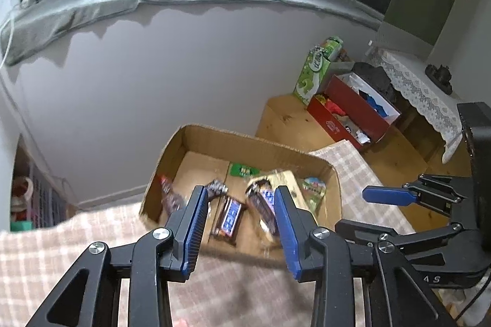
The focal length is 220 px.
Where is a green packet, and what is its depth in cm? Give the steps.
Pixel: (242, 171)
Opposite edges: (230, 168), (257, 174)
Span in the image = √((257 - 230)² + (174 - 168)²) = 28 px
Actual span ≈ 4.7 cm
Distance = focal length · actual span / span in the image = 220 · 4.7 / 28 = 36.9 cm
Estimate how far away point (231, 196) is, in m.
0.332
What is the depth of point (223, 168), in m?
0.361
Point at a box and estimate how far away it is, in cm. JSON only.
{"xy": [339, 91], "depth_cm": 81.4}
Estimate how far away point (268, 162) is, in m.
0.363
